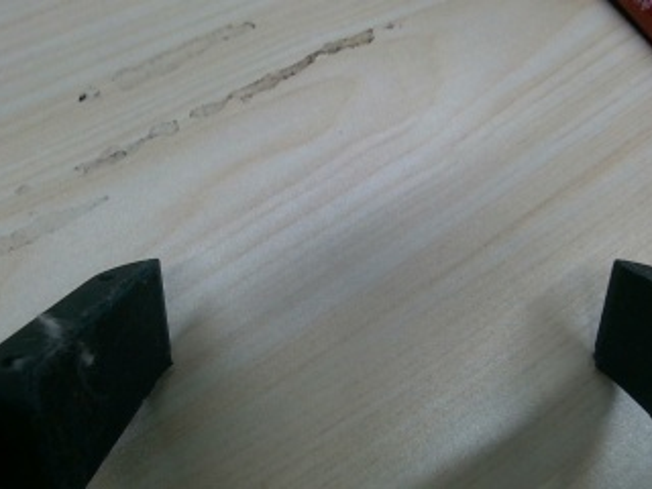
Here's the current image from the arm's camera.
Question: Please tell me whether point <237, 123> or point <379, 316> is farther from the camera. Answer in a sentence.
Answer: Point <237, 123>, it's more distant.

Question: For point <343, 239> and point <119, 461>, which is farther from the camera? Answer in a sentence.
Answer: It's point <343, 239>.

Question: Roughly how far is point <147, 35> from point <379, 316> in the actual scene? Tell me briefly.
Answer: Roughly 0.113 m in a straight line.

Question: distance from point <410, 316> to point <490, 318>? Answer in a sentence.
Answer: They're about 0.018 m apart.

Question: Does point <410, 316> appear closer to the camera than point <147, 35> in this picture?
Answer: yes

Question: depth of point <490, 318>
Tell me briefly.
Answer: Around 0.099 m.

